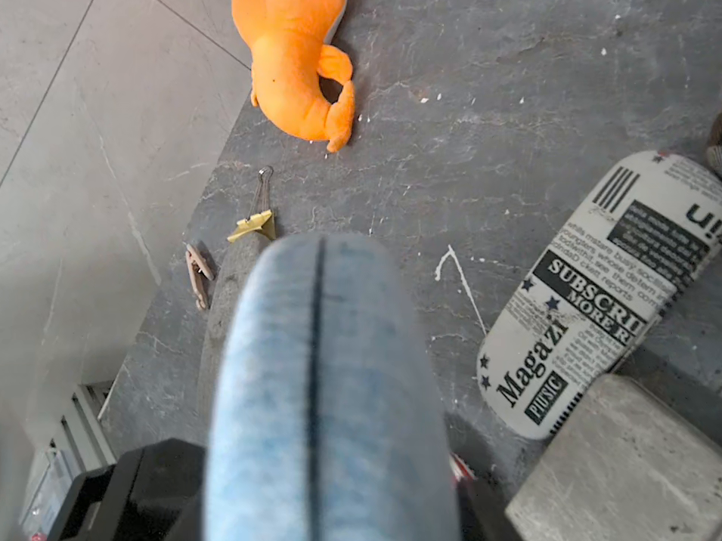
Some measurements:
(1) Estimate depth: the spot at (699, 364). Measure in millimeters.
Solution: ~260 millimeters.
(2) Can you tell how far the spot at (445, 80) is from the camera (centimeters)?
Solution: ~40.7 centimeters.
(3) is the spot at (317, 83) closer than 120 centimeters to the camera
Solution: Yes.
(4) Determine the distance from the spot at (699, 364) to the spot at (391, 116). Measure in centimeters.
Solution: ~28.1 centimeters.
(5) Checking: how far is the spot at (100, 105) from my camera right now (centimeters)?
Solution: ~55.3 centimeters.
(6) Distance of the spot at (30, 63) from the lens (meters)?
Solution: ~0.495 meters.
